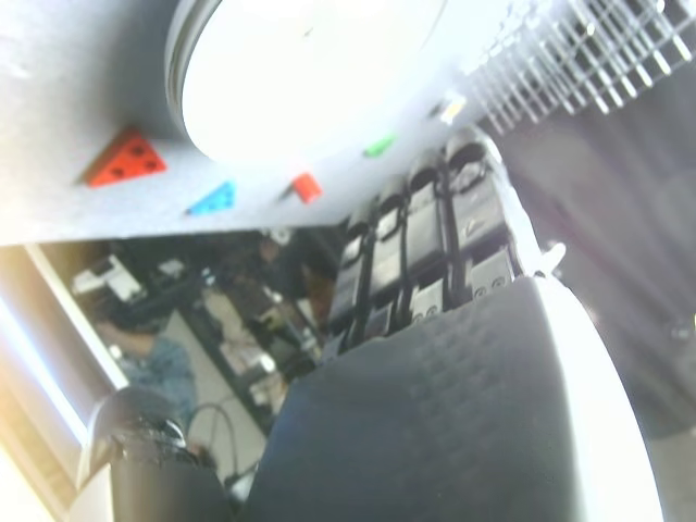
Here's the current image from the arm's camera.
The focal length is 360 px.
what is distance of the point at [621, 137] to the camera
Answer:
79.4 centimeters.
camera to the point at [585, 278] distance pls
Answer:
93.8 centimeters.
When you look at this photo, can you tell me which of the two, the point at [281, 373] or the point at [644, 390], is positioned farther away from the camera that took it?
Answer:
The point at [281, 373].
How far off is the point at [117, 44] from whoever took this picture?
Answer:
16.4 centimeters.
